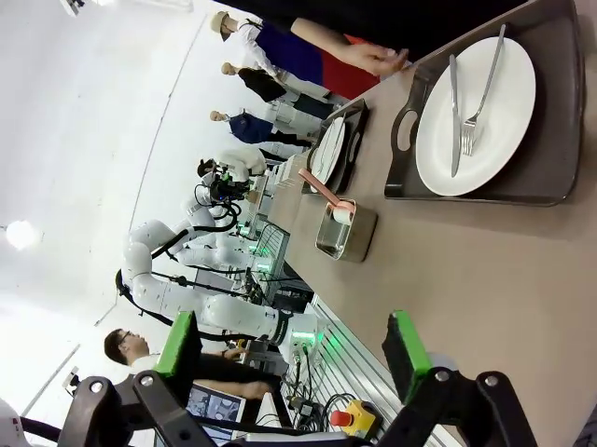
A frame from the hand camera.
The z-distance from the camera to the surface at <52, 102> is 401cm.
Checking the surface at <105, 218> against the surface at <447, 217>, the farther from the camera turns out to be the surface at <105, 218>.
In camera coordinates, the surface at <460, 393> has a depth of 9cm.
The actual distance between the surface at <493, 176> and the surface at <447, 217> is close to 11cm.
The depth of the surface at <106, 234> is 453cm.
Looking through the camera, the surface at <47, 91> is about 393cm away.
